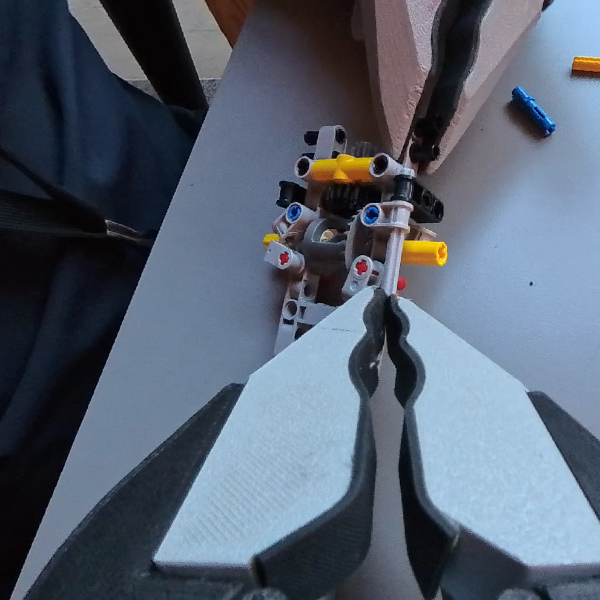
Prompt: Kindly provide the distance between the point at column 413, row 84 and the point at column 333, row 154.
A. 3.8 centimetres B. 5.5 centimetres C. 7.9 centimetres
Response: A. 3.8 centimetres

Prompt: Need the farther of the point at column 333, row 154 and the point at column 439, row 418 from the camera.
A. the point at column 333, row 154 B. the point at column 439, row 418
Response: A. the point at column 333, row 154

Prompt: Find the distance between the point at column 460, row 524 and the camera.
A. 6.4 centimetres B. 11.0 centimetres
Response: A. 6.4 centimetres

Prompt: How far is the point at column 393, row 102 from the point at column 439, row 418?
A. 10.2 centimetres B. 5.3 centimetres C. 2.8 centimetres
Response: A. 10.2 centimetres

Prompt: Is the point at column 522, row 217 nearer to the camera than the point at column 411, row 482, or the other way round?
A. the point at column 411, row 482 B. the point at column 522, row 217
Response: A. the point at column 411, row 482

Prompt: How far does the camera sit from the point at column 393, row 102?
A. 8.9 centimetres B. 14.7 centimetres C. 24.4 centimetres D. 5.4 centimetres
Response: B. 14.7 centimetres

